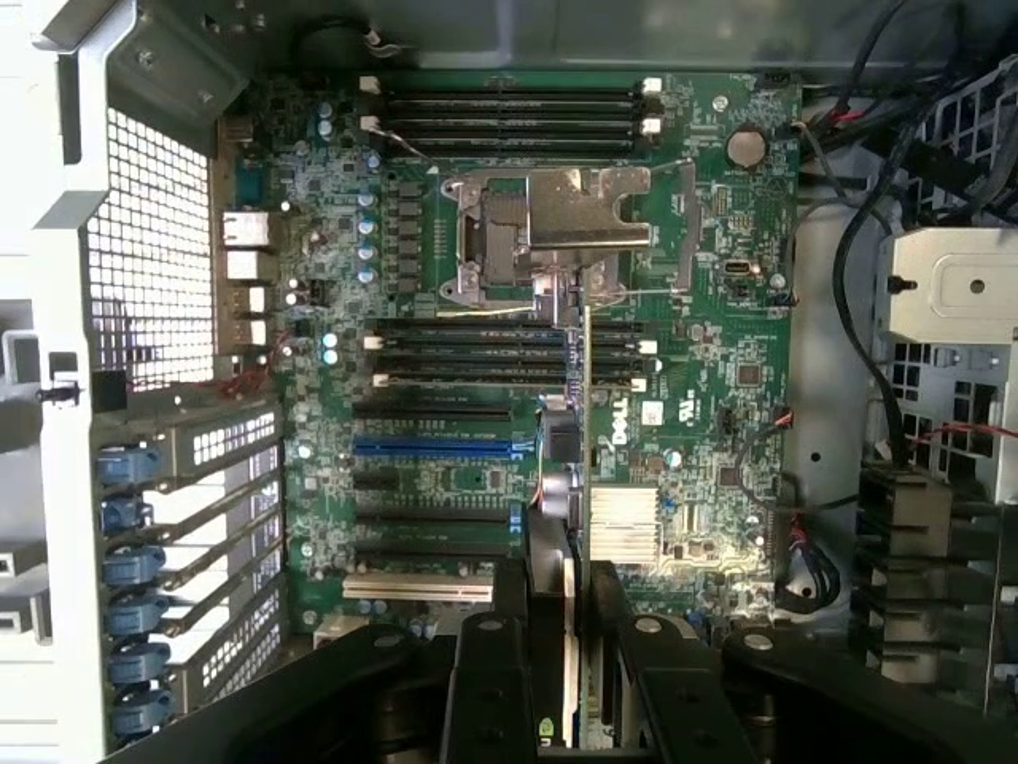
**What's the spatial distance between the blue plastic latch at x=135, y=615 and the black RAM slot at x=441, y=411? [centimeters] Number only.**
16.9

